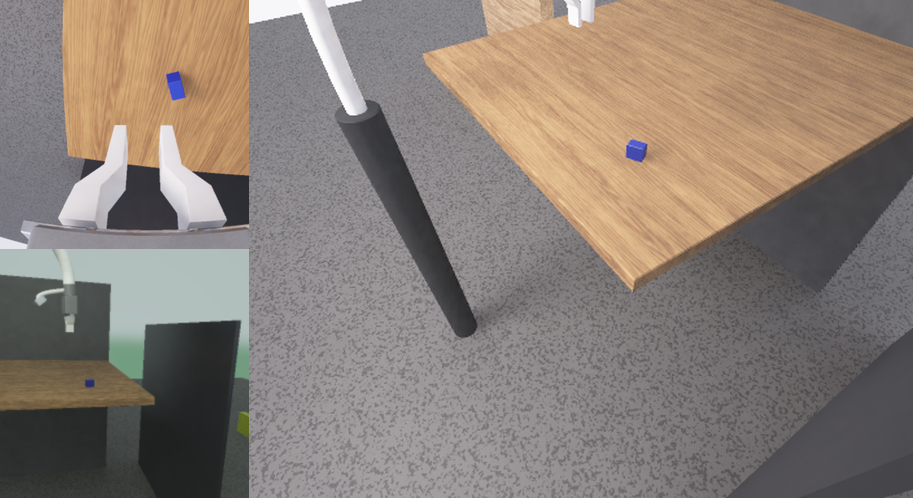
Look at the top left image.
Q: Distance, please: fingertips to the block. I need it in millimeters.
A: ~211 millimeters
